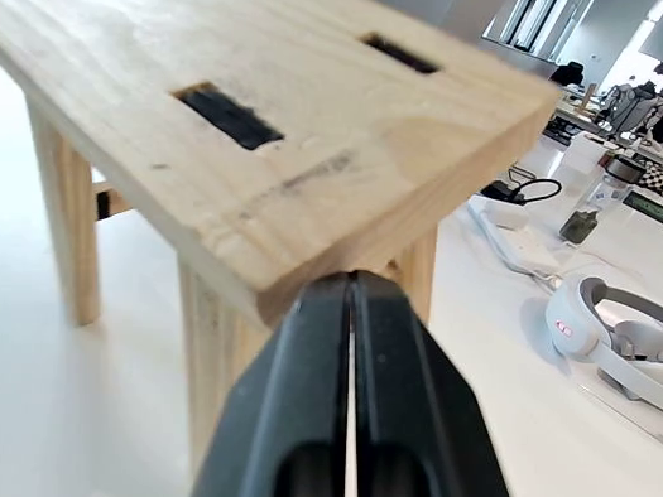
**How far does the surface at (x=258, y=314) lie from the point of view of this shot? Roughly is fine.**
9 centimeters

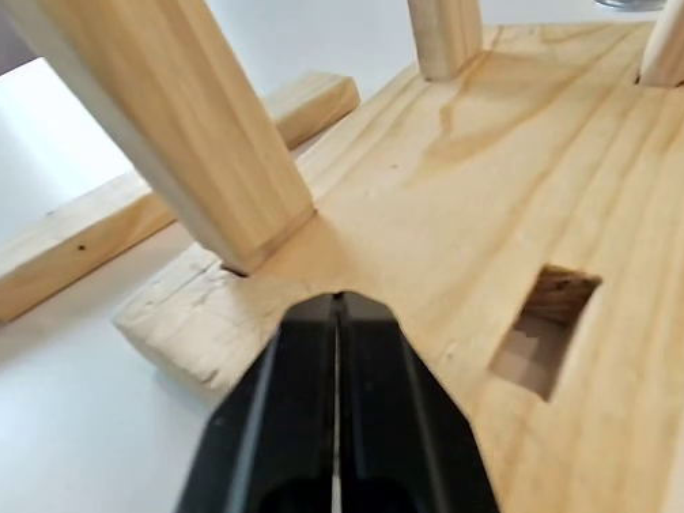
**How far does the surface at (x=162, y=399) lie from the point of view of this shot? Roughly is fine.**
13 centimeters

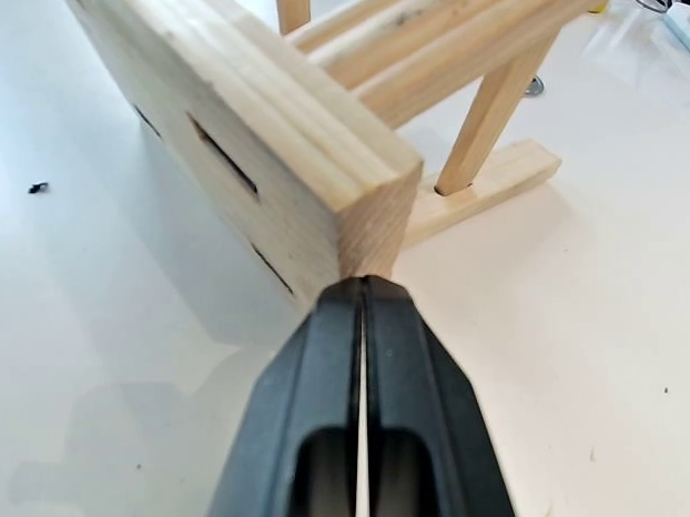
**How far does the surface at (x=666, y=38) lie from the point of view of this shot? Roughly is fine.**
51 centimeters

